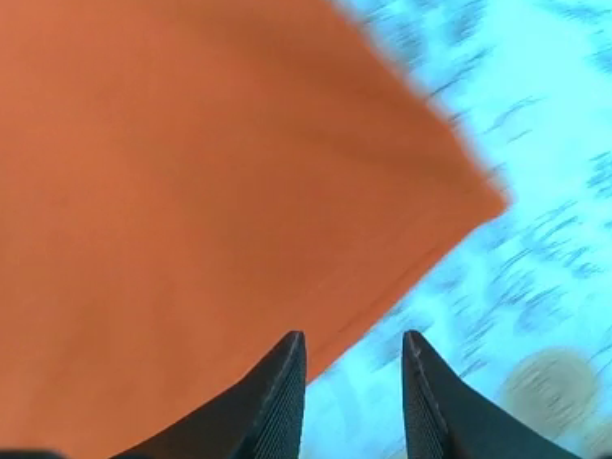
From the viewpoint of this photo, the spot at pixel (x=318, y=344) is 9 in away.
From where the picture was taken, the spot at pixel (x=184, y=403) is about 10 in away.
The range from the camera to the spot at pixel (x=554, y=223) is 9 in.
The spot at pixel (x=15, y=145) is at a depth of 8 in.
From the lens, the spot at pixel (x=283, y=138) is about 8 in away.
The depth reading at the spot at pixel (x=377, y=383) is 9 in.
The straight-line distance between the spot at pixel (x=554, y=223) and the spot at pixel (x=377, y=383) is 3 in.
